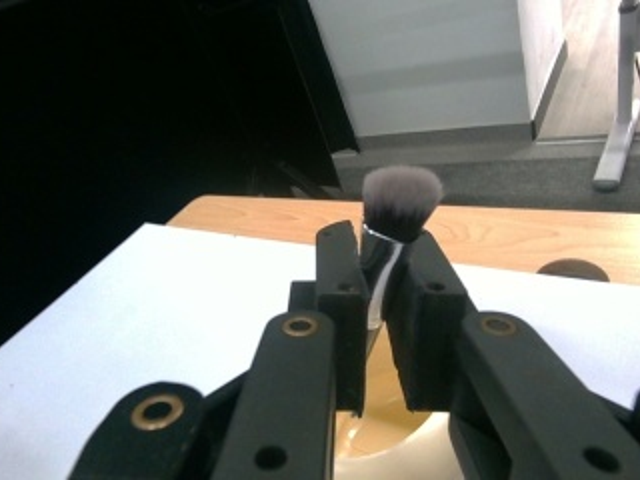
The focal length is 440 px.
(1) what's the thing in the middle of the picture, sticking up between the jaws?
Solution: It's a makeup brush with its bristles pointing up.
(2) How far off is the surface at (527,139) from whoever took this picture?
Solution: 1.57 m
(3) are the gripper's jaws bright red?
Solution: No, the gripper's jaws are black.
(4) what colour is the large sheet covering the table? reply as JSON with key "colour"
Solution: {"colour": "white"}
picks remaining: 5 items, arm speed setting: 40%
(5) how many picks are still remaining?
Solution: There are 5 items remaining to pick.
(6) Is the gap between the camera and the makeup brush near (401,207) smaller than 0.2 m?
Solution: Yes
